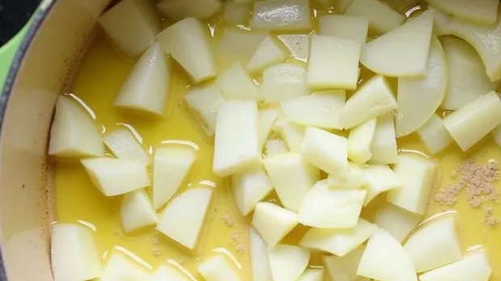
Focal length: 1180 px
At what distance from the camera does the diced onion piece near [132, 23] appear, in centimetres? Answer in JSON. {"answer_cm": 45.2}
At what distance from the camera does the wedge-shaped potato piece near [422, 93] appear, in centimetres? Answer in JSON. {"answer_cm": 45.0}
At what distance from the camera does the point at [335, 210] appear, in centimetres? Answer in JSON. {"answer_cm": 44.6}
